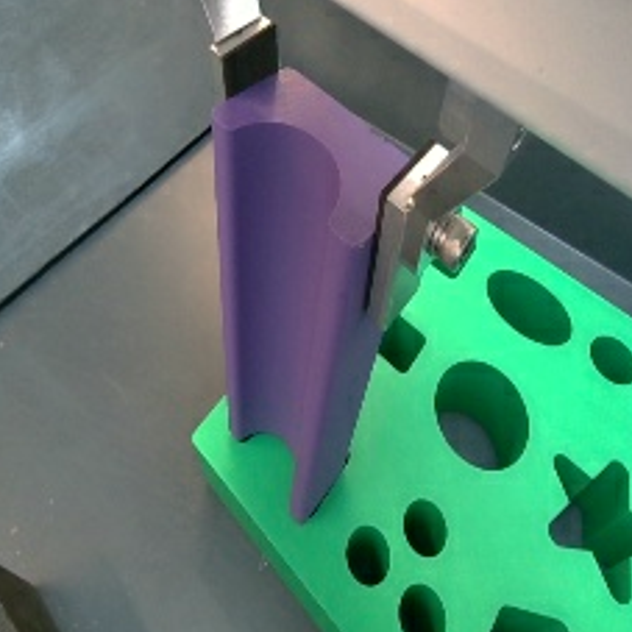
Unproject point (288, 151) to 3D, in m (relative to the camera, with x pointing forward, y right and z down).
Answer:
(0.132, -0.009, -0.038)

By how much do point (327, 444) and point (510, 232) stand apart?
0.283m

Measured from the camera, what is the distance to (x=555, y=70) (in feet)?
0.220

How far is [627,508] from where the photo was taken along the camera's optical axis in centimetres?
23.2

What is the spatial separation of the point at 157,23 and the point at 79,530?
35.5cm

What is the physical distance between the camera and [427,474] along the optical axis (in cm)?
23.6

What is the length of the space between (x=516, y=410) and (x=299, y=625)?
0.518 feet

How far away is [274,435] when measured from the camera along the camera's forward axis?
243 millimetres

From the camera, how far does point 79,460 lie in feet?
0.940

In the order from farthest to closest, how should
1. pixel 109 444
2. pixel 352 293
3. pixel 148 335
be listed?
pixel 148 335 > pixel 109 444 > pixel 352 293

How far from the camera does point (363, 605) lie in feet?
0.680

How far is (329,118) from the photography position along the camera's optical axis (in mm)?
130

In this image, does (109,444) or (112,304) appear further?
(112,304)

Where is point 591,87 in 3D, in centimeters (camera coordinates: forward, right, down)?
(6.5, 4.1, -2.5)

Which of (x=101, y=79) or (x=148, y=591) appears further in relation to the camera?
(x=101, y=79)

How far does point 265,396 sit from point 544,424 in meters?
0.159

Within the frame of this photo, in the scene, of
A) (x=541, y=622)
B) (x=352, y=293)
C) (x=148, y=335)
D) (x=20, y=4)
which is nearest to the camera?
(x=352, y=293)

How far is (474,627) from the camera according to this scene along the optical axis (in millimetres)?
204

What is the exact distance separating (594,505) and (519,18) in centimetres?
26.4

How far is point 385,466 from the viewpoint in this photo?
0.238m

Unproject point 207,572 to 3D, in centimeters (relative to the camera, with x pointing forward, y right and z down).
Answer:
(25.8, -6.5, 11.5)

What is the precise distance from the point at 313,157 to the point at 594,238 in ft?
1.085

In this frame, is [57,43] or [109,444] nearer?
[109,444]
